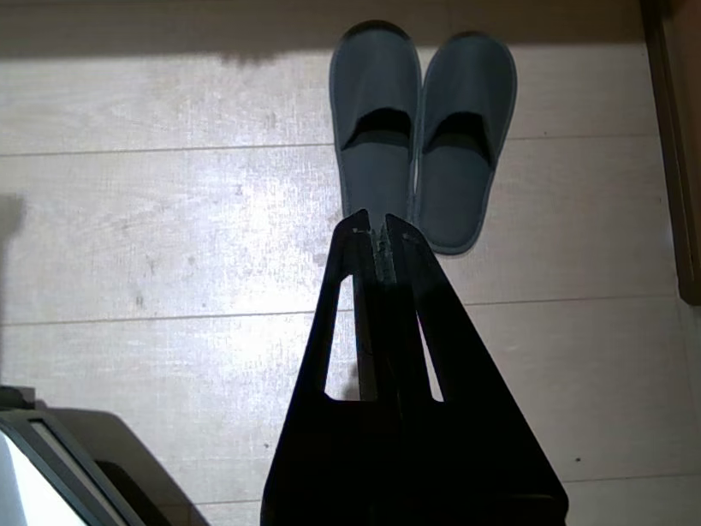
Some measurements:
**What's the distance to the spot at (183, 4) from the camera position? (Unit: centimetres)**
Roughly 67.2 cm.

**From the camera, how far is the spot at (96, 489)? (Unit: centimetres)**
Roughly 39.9 cm.

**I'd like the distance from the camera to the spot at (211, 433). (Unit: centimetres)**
Roughly 59.5 cm.

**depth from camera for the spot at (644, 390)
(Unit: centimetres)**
Roughly 63.3 cm.

